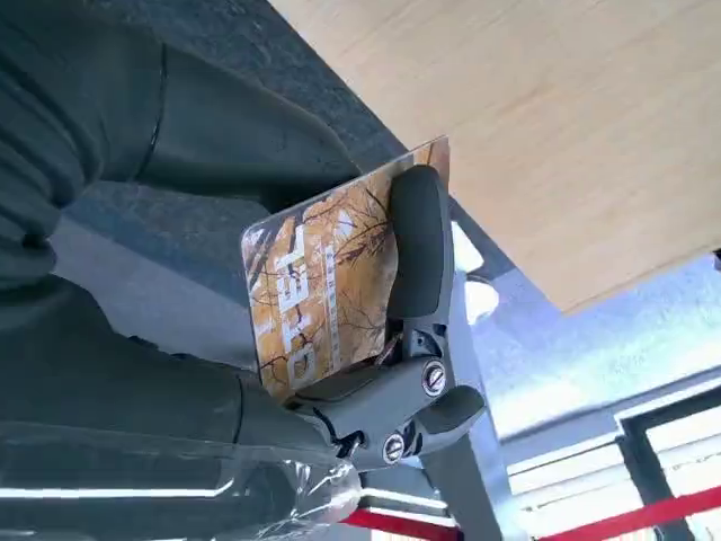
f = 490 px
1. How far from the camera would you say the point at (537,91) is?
312 mm
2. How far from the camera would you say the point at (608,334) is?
2274 mm
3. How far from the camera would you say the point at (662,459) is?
2979 mm
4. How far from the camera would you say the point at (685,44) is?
293 mm
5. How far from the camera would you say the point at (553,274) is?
480 mm
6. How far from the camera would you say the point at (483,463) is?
1104 mm
